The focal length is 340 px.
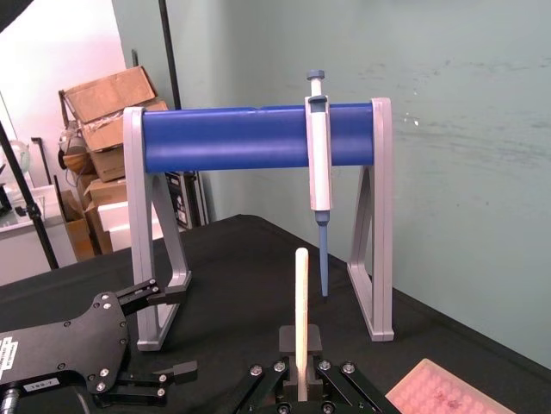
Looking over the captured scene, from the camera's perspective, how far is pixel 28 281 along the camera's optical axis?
55.6 centimetres

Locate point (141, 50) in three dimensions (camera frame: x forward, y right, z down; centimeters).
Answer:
(190.9, -77.9, -91.9)

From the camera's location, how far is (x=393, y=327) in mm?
432

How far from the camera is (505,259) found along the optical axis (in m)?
0.63

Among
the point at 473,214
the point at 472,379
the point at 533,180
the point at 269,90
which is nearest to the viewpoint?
the point at 472,379

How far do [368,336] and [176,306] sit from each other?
10.28 inches

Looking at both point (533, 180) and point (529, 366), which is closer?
point (529, 366)

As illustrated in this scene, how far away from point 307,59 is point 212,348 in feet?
2.52

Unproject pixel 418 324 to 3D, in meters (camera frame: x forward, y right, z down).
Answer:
(0.432, 0.179, 0.144)

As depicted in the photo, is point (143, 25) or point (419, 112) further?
point (143, 25)

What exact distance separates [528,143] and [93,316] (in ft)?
2.16

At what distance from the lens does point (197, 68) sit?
4.678ft

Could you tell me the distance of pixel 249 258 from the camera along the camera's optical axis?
2.002 ft

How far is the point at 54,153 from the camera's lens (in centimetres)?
215.0

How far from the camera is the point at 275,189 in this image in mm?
1200

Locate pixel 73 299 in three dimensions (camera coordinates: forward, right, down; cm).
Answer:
(51.0, -31.1, 13.2)

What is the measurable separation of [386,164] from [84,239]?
2020mm

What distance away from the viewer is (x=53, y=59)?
200.7cm

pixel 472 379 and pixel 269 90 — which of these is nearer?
pixel 472 379

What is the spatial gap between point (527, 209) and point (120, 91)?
1576 mm

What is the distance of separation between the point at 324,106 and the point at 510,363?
0.34 m

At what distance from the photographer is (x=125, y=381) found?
0.804ft

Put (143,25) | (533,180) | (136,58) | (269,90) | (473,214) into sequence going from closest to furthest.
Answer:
(533,180)
(473,214)
(269,90)
(143,25)
(136,58)
